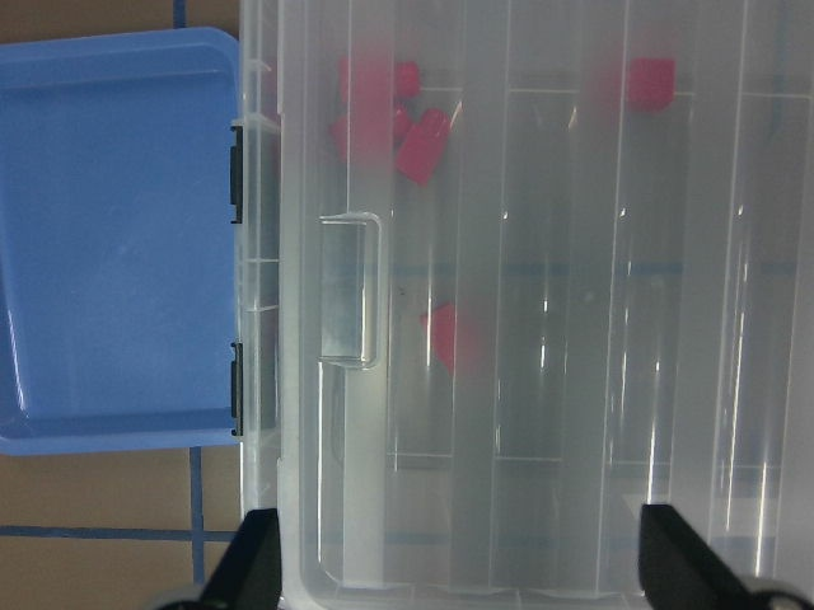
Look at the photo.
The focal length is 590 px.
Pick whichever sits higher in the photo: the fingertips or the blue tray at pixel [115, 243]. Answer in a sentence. The blue tray at pixel [115, 243] is higher in the photo.
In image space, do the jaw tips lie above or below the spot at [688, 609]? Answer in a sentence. The jaw tips appear above the spot at [688, 609] in the photo.
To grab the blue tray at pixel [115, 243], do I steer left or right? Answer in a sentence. To grasp the blue tray at pixel [115, 243], the jaws have to slide left.
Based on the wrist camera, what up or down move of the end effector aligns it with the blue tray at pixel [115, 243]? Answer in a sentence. In the gripper frame, the vertical correction needed to align with the blue tray at pixel [115, 243] is 0.073 meters up.
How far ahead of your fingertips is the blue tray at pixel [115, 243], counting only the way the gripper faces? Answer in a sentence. Along the tool axis, the blue tray at pixel [115, 243] sits beyond the tool tip by 0.345 meters.
